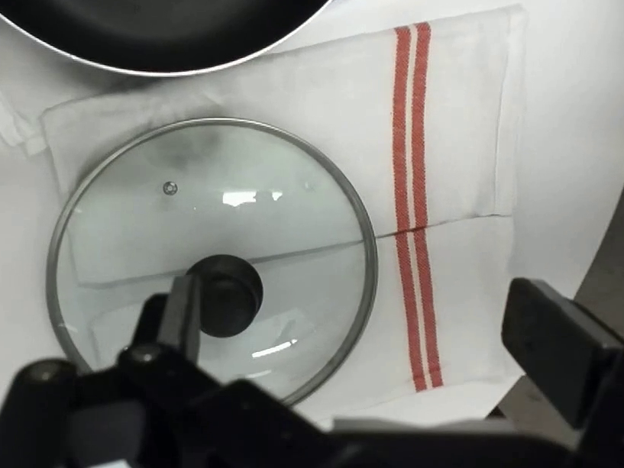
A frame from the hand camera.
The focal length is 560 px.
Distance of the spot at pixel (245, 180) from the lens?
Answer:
~16.2 in
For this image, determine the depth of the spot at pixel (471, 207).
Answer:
~18.1 in
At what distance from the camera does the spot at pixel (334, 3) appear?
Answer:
~16.0 in
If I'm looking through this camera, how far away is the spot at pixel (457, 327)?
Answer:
~19.0 in
